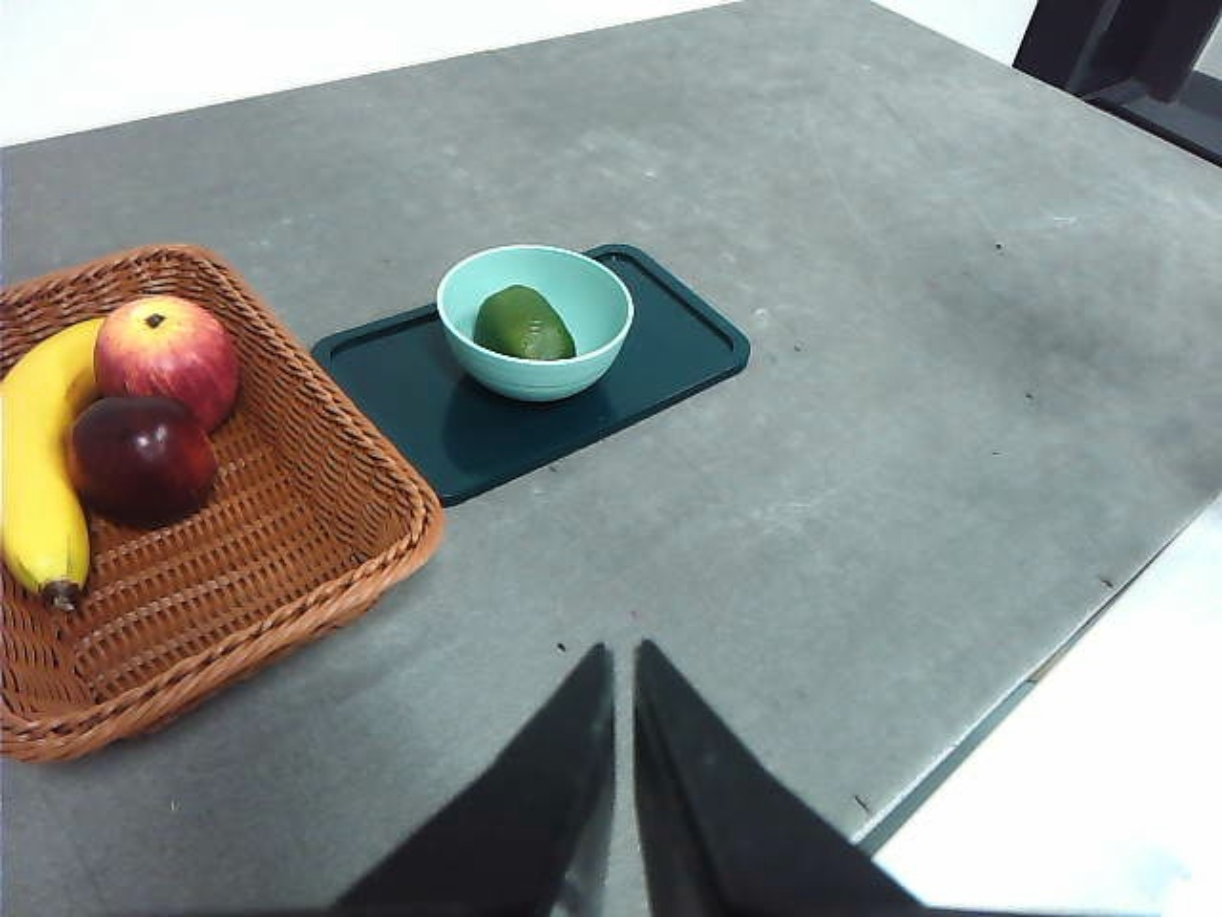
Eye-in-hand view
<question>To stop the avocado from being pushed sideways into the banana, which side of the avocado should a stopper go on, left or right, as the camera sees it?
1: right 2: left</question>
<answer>2</answer>
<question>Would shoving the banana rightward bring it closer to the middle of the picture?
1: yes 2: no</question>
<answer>1</answer>
